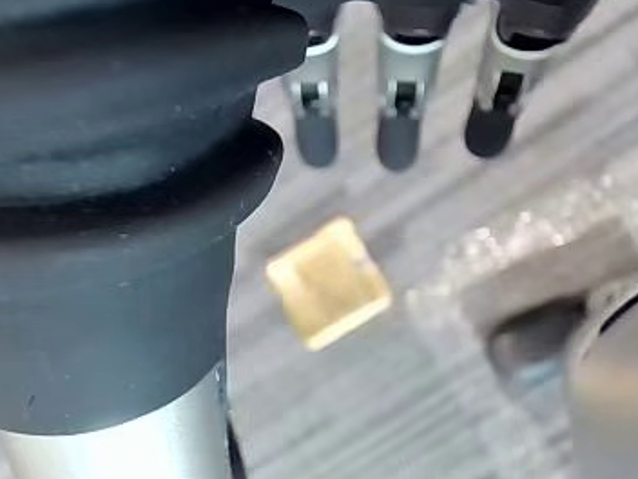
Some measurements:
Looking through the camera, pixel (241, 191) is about 5.8 centimeters away.
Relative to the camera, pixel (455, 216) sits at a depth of 60.2 centimeters.
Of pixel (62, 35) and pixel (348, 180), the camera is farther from pixel (348, 180).
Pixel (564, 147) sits 57.2 centimeters from the camera.
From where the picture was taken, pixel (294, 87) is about 15.7 centimeters away.
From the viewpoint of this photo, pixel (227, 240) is 6.4 centimeters away.
